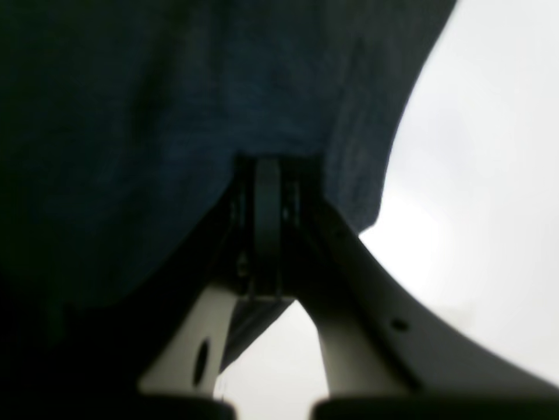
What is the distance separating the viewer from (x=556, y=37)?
0.121 metres

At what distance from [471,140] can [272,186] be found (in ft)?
0.301

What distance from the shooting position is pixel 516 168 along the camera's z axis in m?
0.133

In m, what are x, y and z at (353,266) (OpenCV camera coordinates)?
(0.016, 0.012, 0.070)

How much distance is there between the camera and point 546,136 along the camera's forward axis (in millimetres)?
130

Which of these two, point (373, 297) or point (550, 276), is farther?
point (550, 276)

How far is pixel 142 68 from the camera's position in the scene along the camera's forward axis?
4.70 inches

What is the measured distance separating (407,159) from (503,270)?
69mm

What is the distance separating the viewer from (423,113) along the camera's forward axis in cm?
12.6

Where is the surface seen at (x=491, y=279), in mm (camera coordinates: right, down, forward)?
(95, 31, 145)

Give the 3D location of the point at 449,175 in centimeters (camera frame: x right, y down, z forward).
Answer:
(7.0, -1.4, 13.3)

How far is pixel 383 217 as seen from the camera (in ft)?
0.451

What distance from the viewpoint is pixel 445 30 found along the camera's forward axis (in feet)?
0.392

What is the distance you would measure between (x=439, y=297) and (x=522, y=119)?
0.267ft

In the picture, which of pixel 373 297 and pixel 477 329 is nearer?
pixel 373 297

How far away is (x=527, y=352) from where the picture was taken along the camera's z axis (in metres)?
0.155

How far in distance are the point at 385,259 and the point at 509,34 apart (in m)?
0.098

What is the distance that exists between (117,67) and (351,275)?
0.115 m

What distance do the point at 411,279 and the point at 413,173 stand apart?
48 millimetres

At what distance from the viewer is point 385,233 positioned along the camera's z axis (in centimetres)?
13.9

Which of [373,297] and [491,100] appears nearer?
[373,297]
